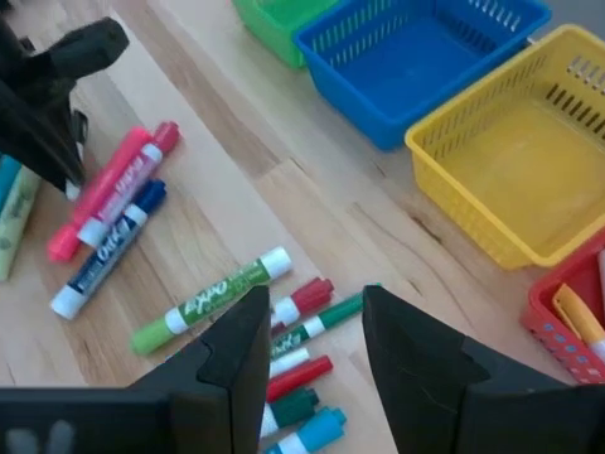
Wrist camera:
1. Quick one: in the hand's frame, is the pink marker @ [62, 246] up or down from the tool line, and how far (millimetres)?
64mm down
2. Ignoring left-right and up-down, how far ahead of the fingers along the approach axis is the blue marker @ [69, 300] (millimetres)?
153mm
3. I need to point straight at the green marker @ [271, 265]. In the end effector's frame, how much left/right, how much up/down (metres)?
0.015m left and 0.065m down
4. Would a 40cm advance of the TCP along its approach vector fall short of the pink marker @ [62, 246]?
Nope
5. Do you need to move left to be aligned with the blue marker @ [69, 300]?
Yep
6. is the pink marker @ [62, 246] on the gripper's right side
Nope
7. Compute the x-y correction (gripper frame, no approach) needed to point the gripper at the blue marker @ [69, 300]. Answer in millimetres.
156mm left and 91mm down
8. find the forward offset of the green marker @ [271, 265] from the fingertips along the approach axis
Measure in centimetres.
15.5cm
